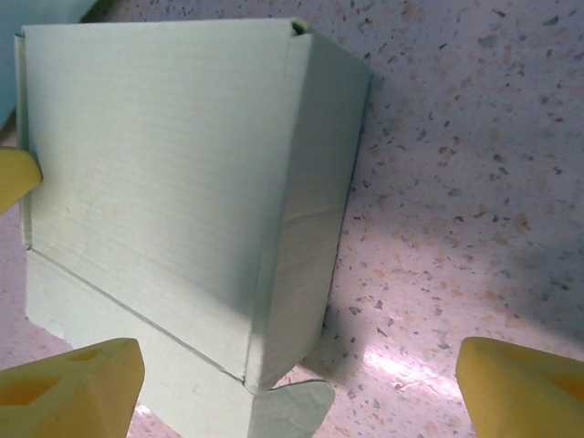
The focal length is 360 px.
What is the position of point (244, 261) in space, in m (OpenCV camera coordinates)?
(-0.014, 0.011, 0.103)

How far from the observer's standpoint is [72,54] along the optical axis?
136 millimetres

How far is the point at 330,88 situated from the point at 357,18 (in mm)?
38

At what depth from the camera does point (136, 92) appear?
11.9 centimetres

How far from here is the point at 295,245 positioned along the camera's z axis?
0.10 meters

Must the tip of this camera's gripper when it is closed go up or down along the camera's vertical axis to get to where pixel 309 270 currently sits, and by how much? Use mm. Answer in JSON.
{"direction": "up", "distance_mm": 19}

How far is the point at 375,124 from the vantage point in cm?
11.9

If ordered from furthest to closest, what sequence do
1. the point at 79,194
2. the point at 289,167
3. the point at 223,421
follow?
the point at 79,194 > the point at 223,421 > the point at 289,167

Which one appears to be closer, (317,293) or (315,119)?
(315,119)

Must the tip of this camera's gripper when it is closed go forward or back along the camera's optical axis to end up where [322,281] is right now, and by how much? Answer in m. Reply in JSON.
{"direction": "forward", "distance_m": 0.034}

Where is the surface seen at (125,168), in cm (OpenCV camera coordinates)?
(-6.0, -1.9, 12.8)

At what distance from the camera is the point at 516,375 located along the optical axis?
0.07m

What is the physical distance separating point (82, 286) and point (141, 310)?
4.1 cm

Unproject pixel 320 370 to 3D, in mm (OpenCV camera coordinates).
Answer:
(11, 60, 143)

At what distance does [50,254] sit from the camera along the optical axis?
0.17m

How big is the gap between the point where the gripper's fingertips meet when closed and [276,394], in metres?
0.03

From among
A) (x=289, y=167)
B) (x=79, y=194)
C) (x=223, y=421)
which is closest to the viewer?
(x=289, y=167)

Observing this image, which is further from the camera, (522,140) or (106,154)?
(106,154)

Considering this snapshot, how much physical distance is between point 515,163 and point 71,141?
160mm

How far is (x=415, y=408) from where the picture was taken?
0.408 ft

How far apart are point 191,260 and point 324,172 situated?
51 mm

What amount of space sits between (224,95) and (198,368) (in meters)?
0.09

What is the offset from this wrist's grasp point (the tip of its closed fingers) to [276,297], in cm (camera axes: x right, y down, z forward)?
(-0.6, -1.3, 1.0)

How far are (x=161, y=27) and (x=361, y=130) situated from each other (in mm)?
71

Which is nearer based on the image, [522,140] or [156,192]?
[522,140]

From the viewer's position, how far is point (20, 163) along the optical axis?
0.499ft

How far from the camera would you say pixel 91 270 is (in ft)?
0.49
